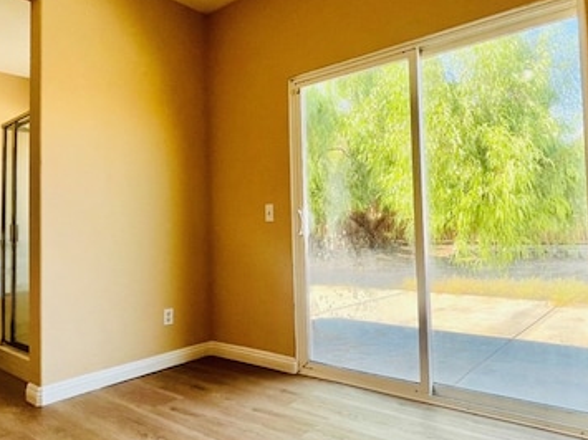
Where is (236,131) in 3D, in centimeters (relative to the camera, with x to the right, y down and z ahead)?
(-42, -68, 345)

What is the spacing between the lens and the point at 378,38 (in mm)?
2574

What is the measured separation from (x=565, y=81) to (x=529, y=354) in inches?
54.4

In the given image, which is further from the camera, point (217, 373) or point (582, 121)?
point (217, 373)

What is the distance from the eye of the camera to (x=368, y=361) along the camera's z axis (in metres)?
2.76

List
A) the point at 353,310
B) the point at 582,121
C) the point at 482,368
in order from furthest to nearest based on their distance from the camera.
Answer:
the point at 353,310 > the point at 482,368 > the point at 582,121

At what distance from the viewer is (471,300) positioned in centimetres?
229

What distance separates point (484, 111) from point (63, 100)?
2.50 metres

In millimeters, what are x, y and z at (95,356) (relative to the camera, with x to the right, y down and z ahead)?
(-1225, 858, 3000)

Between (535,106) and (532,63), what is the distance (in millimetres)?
219

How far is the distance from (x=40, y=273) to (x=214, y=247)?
119 cm

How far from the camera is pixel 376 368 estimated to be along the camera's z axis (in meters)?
2.70

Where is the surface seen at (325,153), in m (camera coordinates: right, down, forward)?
(0.23, -0.45, 2.95)

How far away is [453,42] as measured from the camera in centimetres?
229

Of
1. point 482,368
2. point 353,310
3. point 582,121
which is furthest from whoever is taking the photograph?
point 353,310

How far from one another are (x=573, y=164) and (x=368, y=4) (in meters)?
1.54

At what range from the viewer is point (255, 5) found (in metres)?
3.31

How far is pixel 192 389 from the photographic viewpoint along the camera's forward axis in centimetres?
283

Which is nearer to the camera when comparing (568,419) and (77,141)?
(568,419)

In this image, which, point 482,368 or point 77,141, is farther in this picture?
point 77,141

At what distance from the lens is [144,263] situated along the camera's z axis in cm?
327

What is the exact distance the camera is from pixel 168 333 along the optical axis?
11.1 feet

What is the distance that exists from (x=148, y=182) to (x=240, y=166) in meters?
0.66
